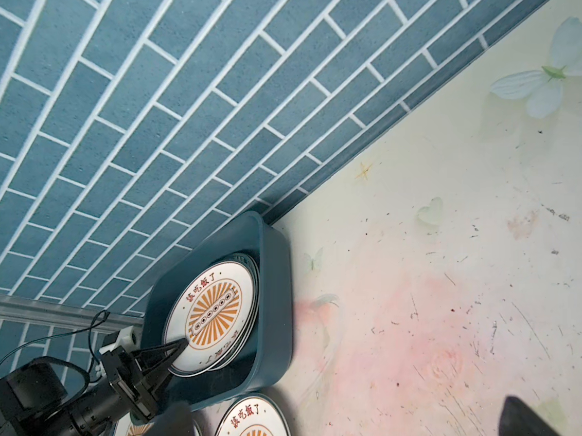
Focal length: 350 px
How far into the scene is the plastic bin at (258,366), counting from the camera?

0.421 meters

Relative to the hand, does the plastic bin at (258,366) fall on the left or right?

left

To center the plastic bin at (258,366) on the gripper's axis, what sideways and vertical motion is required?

left by 0.096 meters and down by 0.251 meters

